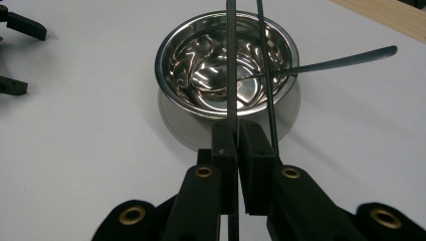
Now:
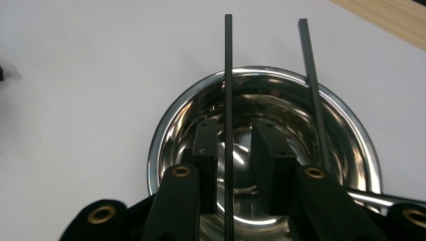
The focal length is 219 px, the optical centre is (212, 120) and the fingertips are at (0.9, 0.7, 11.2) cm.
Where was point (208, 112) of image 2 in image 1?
[193, 43]
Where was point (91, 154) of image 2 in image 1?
[113, 83]
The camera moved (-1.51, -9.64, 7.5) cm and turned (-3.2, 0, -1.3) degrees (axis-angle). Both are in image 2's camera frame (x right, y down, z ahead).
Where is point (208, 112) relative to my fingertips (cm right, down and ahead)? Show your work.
Match in image 1: (193, 43)
Lens distortion: small
Without the rotation = (193, 43) rotated by (3.2, 0, 1.3) degrees = (195, 29)
Disparity in y = 29 - 112 = -83 px
Pixels from centre = 29 - 120 = -91 px
Depth = (focal length · move down - pixels from centre · move ahead) / disparity = (219 · (-9.64) - (-91) · 7.5) / (-83) = (-2111.16 - (-682.5)) / (-83) = -1428.66 / (-83) = 17.2 cm
Right of the camera = (x - centre x) · depth / focal length = (208 - 212) · 17.2 / 219 = -0.3 cm
Down from the camera = (y - centre y) · depth / focal length = (112 - 120) · 17.2 / 219 = -0.6 cm
Offset = (right, down, depth) - fingertips = (-0.3, -0.6, 17.2) - (0.9, 0.7, 11.2) = (-1.2, -1.3, 6.0) cm
Would the fingertips close on that exact spot? no
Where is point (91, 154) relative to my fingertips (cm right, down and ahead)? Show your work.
Match in image 1: (113, 83)
Lens distortion: small
Without the rotation = (113, 83) rotated by (3.2, 0, 1.3) degrees = (113, 68)
Disparity in y = 68 - 154 = -86 px
Pixels from centre = 68 - 120 = -52 px
Depth = (focal length · move down - pixels from centre · move ahead) / disparity = (219 · (-9.64) - (-52) · 7.5) / (-86) = (-2111.16 - (-390)) / (-86) = -1721.16 / (-86) = 20.0 cm
Right of the camera = (x - centre x) · depth / focal length = (91 - 212) · 20.0 / 219 = -11.1 cm
Down from the camera = (y - centre y) · depth / focal length = (154 - 120) · 20.0 / 219 = 3.1 cm
Offset = (right, down, depth) - fingertips = (-11.1, 3.1, 20.0) - (0.9, 0.7, 11.2) = (-12.0, 2.4, 8.8) cm
Would the fingertips close on that exact spot? no
